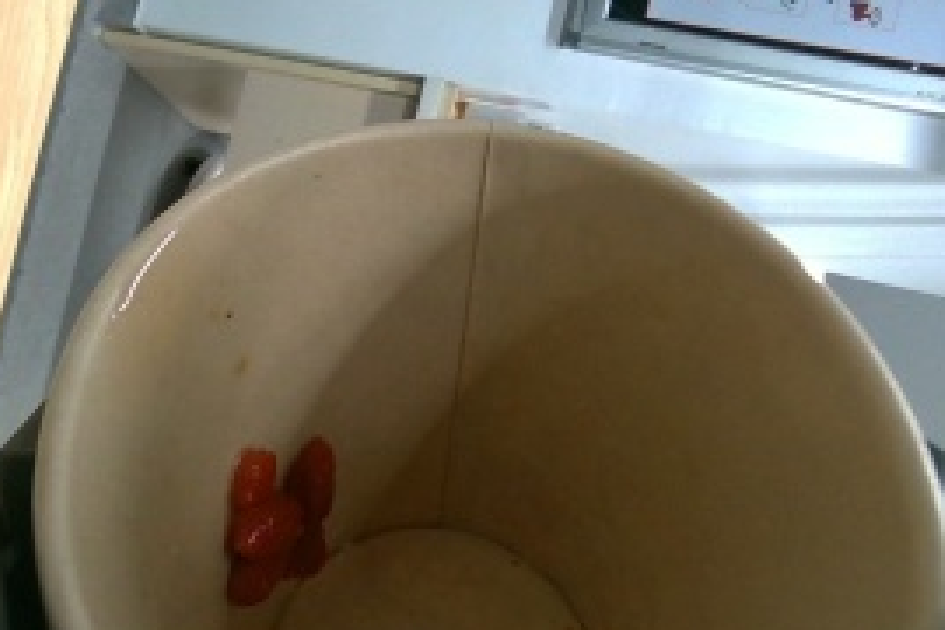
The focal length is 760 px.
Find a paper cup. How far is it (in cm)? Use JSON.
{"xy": [502, 421], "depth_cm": 13.1}
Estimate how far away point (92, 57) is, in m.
1.522
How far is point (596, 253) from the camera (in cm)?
9.7
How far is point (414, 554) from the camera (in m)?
0.150
